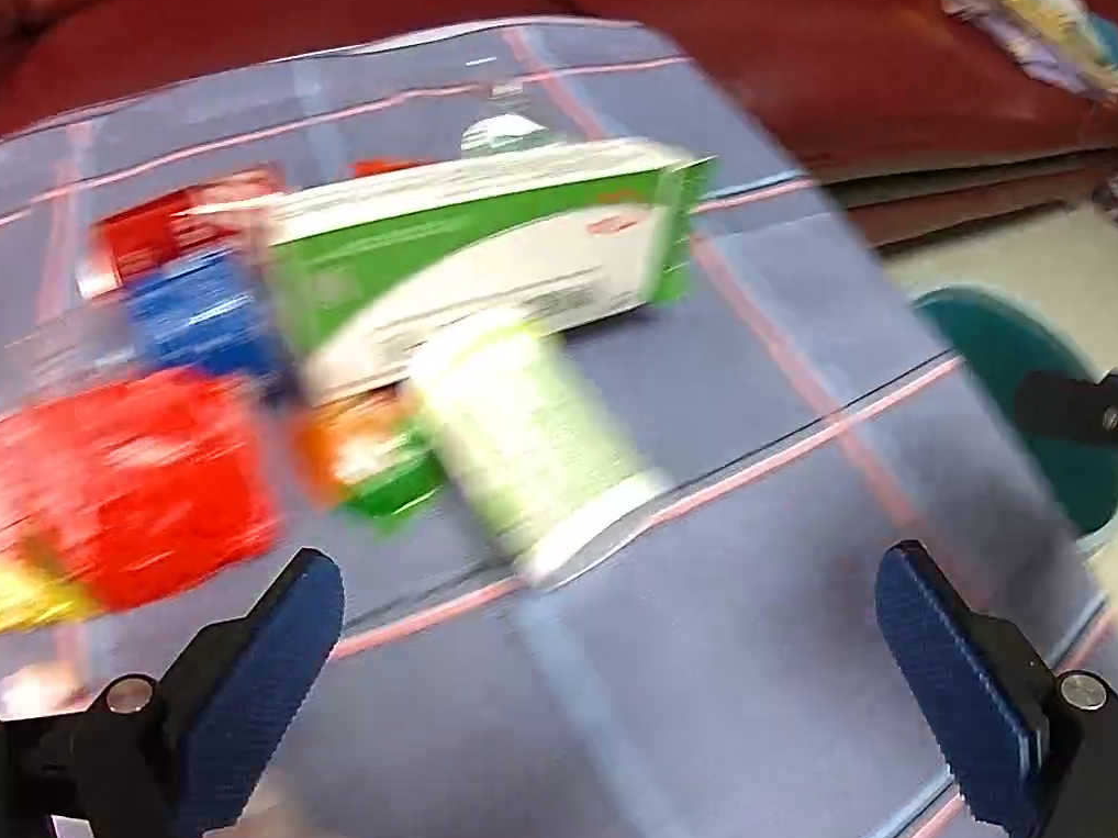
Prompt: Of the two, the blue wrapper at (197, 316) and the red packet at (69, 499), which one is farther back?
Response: The blue wrapper.

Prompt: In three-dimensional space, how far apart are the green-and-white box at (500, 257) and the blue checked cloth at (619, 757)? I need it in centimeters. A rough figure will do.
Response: Around 17 cm.

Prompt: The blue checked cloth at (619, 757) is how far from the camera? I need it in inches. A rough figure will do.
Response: Around 8 in.

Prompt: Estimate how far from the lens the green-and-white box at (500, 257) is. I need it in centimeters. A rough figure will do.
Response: Around 23 cm.

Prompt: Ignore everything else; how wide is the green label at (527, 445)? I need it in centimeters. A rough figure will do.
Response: Around 6 cm.

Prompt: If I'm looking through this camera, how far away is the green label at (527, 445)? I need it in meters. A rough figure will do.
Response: Around 0.21 m.

